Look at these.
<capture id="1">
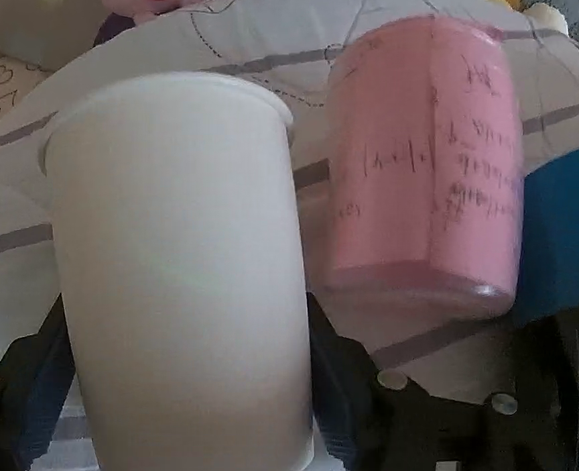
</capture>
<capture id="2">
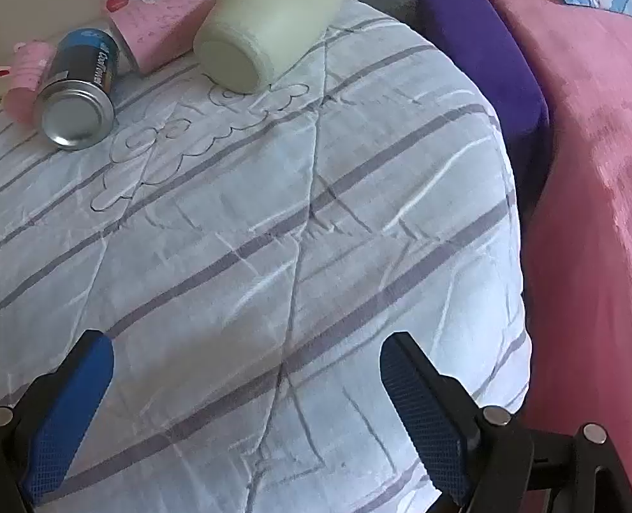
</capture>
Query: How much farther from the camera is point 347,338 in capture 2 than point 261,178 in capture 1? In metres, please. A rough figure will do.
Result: 0.06 metres
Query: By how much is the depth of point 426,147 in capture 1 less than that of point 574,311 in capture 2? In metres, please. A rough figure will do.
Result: 0.30 metres
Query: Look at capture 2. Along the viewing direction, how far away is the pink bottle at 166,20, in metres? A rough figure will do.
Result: 0.26 metres
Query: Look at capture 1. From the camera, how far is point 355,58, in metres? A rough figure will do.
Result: 0.11 metres
